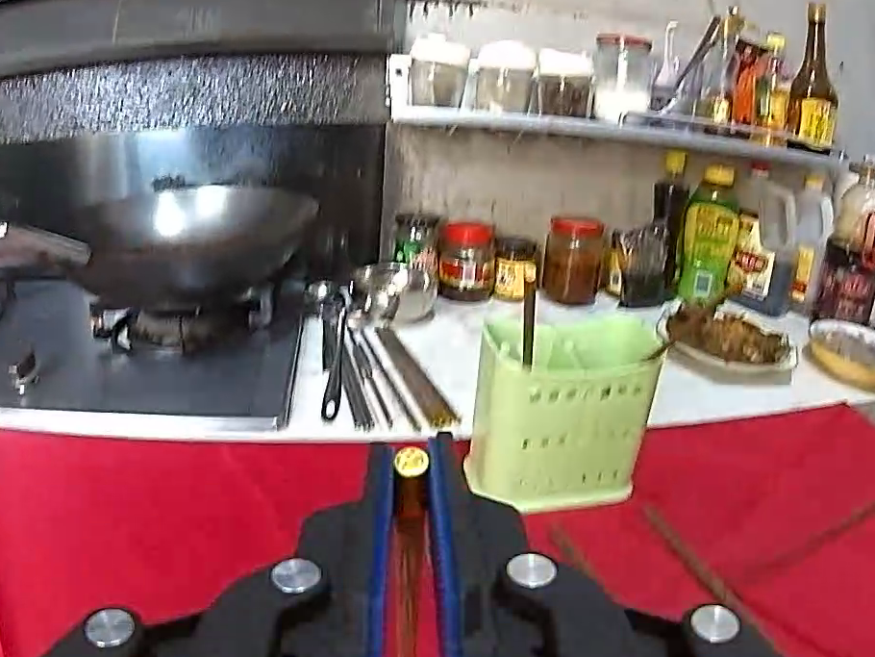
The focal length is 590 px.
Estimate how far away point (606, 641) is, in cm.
6.3
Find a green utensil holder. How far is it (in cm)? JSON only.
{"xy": [557, 426], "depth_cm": 43.1}
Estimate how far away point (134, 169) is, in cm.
84.6
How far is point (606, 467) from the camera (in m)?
0.457
